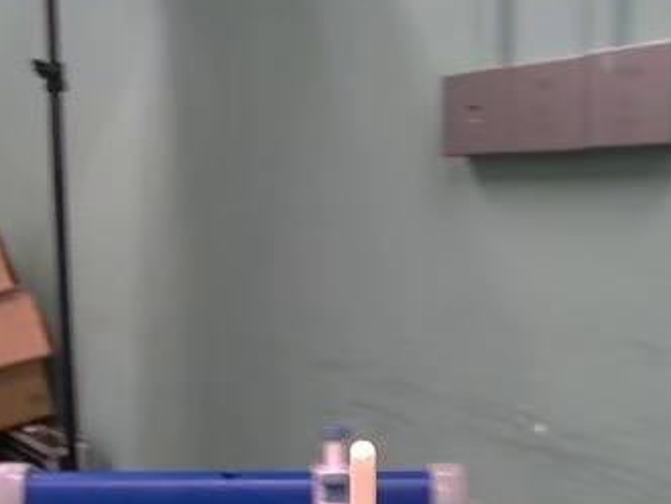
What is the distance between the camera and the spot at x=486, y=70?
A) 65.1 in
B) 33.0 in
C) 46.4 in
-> B
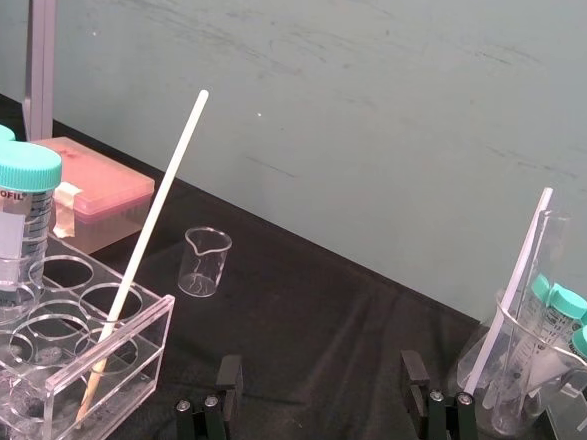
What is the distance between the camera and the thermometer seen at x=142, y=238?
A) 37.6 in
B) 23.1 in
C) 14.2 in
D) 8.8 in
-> D
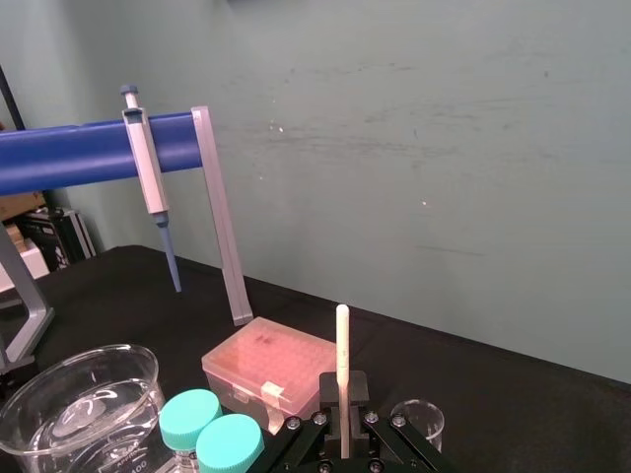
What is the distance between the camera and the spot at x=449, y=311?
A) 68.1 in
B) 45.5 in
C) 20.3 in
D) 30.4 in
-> D
